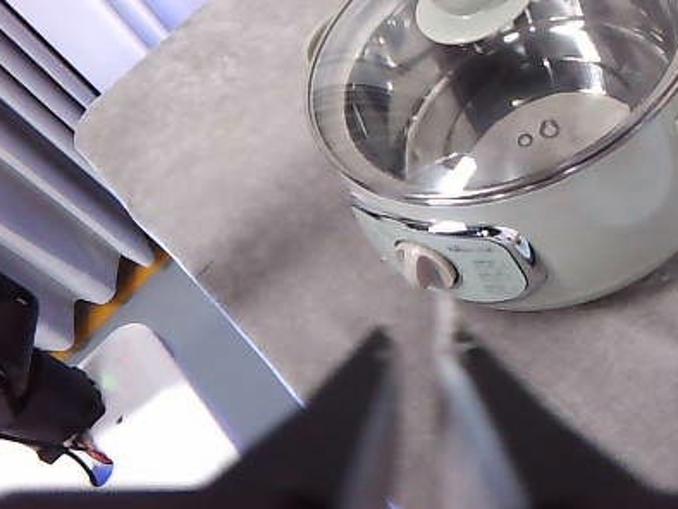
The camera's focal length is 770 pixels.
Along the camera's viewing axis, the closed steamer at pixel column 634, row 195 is 14.9 inches out.
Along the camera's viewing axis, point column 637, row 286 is 18.0 inches out.
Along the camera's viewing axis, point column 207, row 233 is 26.2 inches out.
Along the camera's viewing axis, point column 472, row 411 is 4.0 inches out.
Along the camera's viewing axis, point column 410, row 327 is 20.6 inches out.
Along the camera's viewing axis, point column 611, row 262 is 16.1 inches out.
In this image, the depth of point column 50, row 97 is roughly 58.7 inches.
